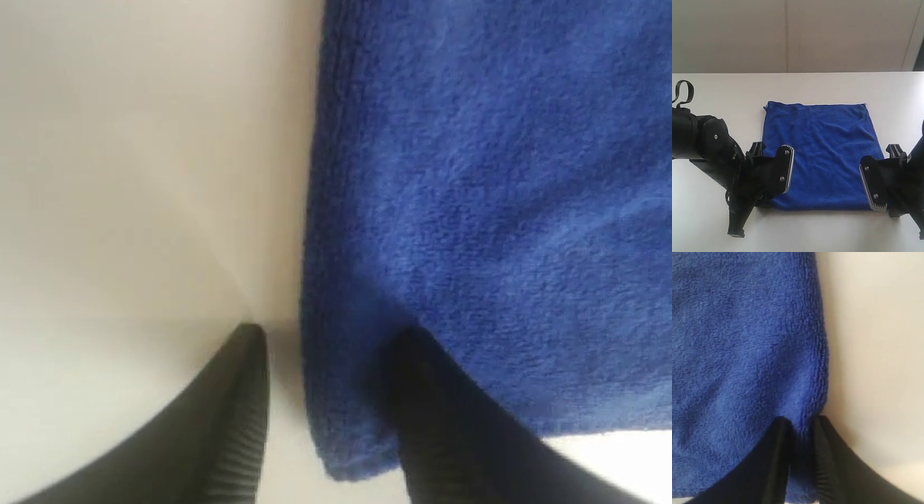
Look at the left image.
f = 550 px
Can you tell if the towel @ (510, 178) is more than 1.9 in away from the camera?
Yes
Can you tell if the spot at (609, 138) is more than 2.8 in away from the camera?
Yes
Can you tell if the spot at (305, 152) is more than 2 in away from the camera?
Yes
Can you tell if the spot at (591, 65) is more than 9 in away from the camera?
No
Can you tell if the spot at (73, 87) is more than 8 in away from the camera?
No
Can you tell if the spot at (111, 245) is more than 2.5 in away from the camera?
Yes
